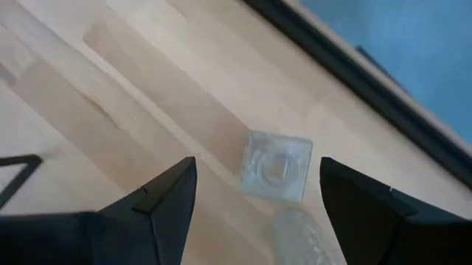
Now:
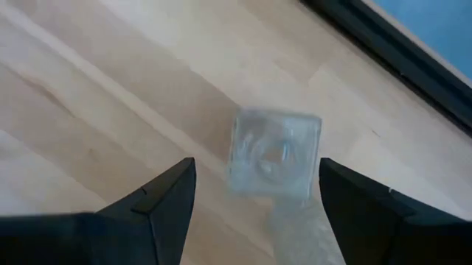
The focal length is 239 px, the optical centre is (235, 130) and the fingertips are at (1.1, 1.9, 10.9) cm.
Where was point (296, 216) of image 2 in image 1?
[291, 220]
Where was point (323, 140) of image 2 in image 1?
[314, 158]
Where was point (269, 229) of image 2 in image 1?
[269, 233]
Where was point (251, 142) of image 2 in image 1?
[258, 157]
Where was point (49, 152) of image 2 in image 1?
[93, 155]
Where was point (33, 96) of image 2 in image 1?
[88, 110]
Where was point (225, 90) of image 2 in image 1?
[239, 116]
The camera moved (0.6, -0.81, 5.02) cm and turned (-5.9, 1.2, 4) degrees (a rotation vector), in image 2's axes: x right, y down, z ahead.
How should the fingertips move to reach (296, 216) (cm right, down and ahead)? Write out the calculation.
Same point in image 1: (291, 220)
Lens distortion: small, but the point shifts too little to triangulate reliably
Estimated depth ≈ 21.8 cm
Right of the camera = (x - centre x) * depth / focal length = (296 - 235) * 21.8 / 239 = 5.6 cm
Down from the camera = (y - centre y) * depth / focal length = (216 - 130) * 21.8 / 239 = 7.8 cm
From the fingertips = (right, down, depth) - fingertips = (5.6, 7.8, 21.8) - (1.1, 1.9, 10.9) = (4.5, 5.9, 10.9) cm
Between the fingers? no
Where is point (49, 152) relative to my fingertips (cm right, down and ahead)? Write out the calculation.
Same point in image 1: (93, 155)
Lens distortion: small
With the camera's turn undone = (93, 155) rotated by (5.9, -1.2, -4) degrees = (89, 141)
Disparity in x = 89 - 49 = 40 px
Pixels from centre = 89 - 235 = -146 px
Depth = (focal length * move right - pixels from centre * move ahead) / disparity = (239 * 0.6 - (-146) * 5.02) / 40 = (143.4 - (-732.92)) / 40 = 876.32 / 40 = 21.9 cm
Right of the camera ≈ -17.3 cm
Down from the camera ≈ 2.0 cm
From the fingertips = (right, down, depth) - fingertips = (-17.3, 2.0, 21.9) - (1.1, 1.9, 10.9) = (-18.4, 0.1, 11.0) cm
Between the fingers? no
